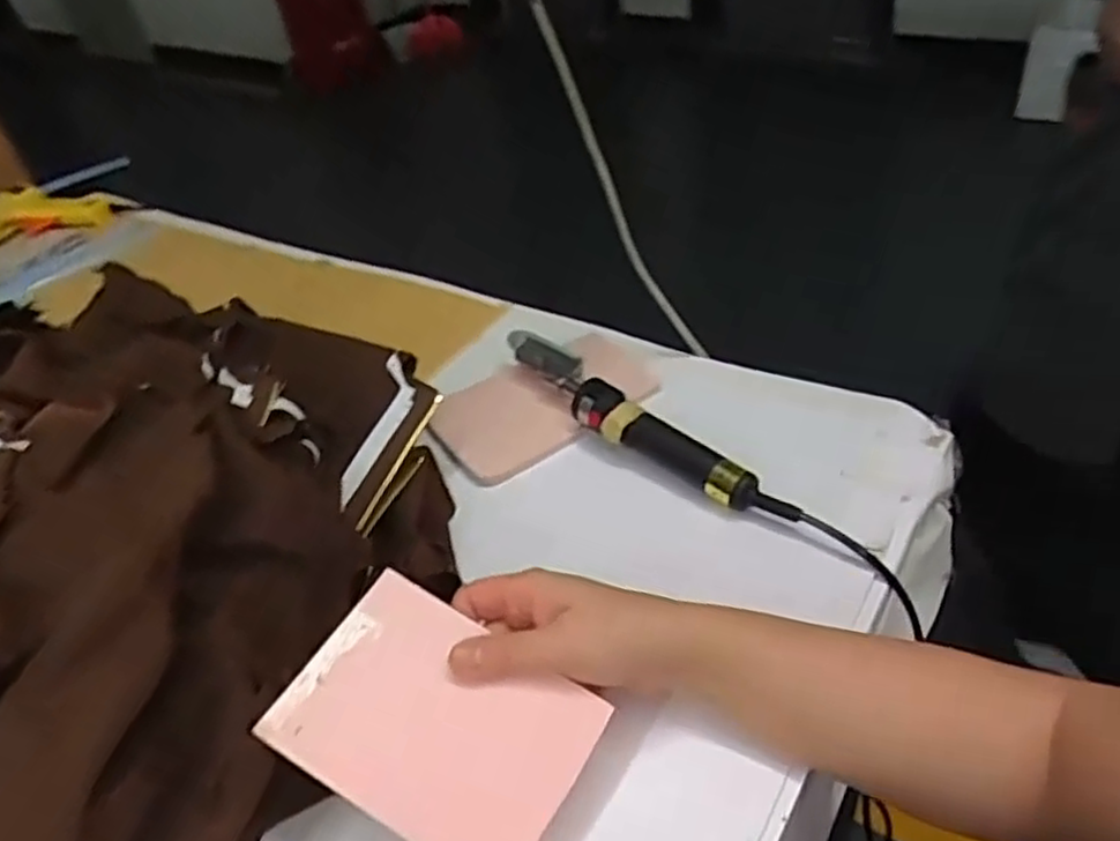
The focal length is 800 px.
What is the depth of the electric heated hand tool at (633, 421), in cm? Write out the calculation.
Edge pixels: (507, 341), (752, 504)
Physical size across the view ≈ 23.5 cm
Size in the image = √((752 − 507)² + (504 − 341)²) = 294 px
Distance = focal length × physical size ÷ size in the image = 800 × 23.5 ÷ 294 = 63.9 cm
